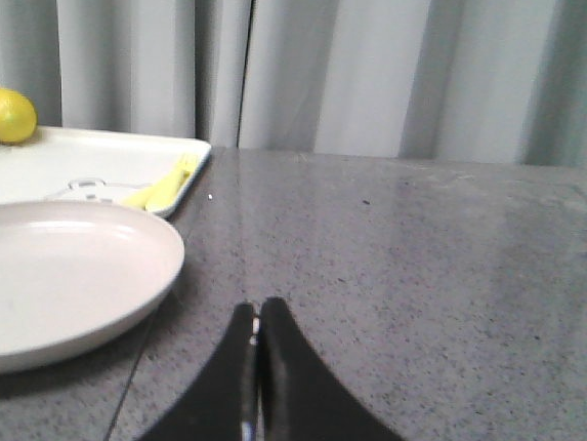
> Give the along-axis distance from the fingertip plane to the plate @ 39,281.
0.20 m
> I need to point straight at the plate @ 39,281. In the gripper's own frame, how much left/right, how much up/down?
left 0.15 m, then down 0.10 m
